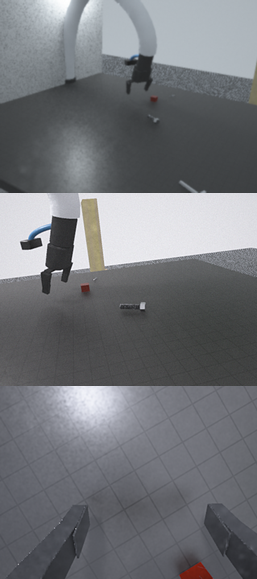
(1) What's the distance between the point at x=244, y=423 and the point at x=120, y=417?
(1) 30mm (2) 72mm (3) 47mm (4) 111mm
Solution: 4
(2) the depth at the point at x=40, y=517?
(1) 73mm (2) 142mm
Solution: 2
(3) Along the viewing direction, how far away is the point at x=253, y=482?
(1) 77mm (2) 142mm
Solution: 2
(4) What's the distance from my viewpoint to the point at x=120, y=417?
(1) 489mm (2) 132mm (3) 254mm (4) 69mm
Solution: 2
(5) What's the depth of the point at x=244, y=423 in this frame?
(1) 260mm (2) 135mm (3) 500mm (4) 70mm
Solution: 2
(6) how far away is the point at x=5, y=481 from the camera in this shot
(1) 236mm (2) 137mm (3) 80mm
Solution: 2
